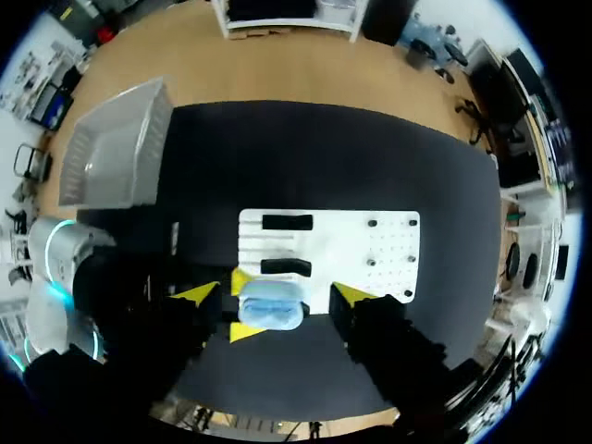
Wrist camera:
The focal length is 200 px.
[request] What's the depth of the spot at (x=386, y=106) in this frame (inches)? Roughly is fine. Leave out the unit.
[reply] 43
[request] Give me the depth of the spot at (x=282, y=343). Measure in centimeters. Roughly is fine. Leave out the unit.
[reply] 27
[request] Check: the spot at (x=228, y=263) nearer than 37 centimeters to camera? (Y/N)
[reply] Y
